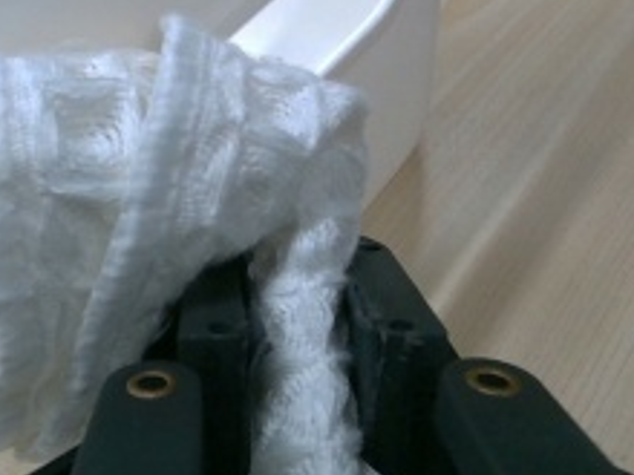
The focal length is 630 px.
Quick check: how far is the bunched white cloth at (125,269) from pixel (168,76), in mm? Tell me briefly.
The distance is about 25 mm.
Is the bunched white cloth at (125,269) less than 34 mm away from where the picture was taken? Return a boolean.
false
Pixel (344,473) and pixel (90,202): distance, in mm? Tell me briefly.
They're about 46 mm apart.
Estimate depth: pixel (168,76). Measure in mm. Tell me briefly.
Roughly 77 mm.
For this photo, is pixel (99,413) or pixel (456,99) closer to the camera? Tell me briefly.
Pixel (99,413) is in front.
